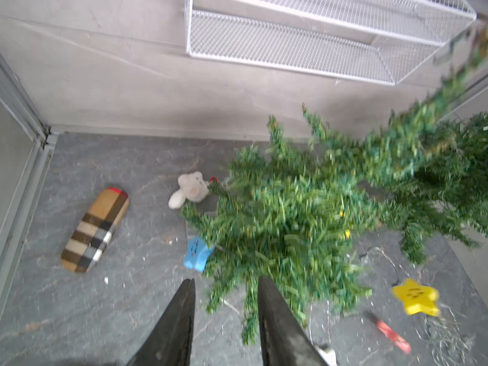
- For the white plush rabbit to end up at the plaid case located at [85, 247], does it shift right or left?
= left
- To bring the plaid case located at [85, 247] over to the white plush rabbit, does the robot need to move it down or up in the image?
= up
